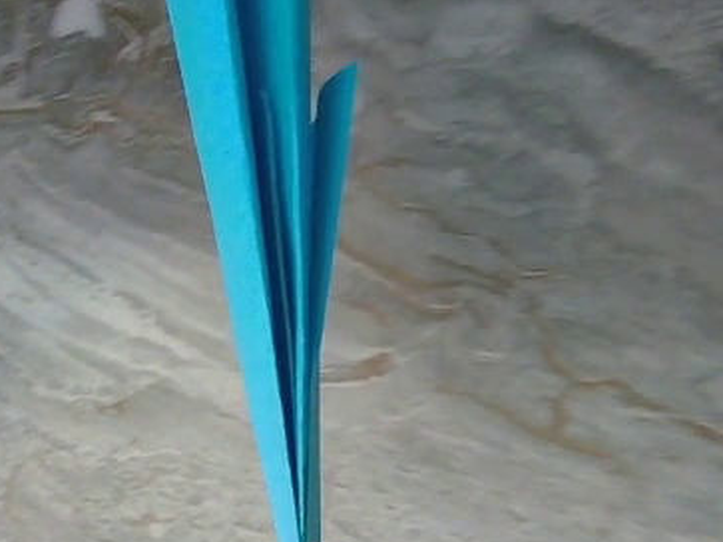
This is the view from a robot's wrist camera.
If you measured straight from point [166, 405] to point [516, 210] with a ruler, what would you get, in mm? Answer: 114 mm
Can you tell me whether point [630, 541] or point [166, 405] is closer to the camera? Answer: Point [630, 541]
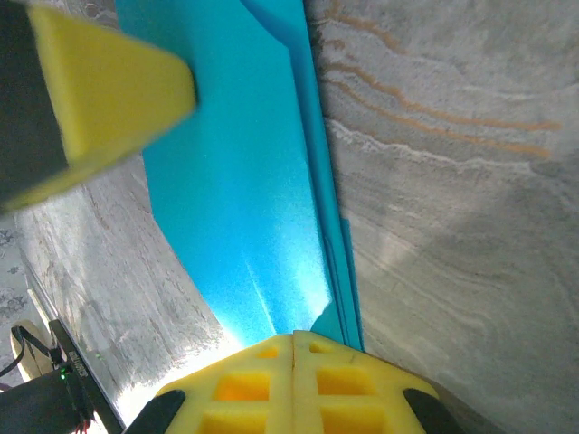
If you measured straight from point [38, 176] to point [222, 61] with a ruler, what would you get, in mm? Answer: 53 mm
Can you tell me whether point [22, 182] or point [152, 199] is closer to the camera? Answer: Point [22, 182]
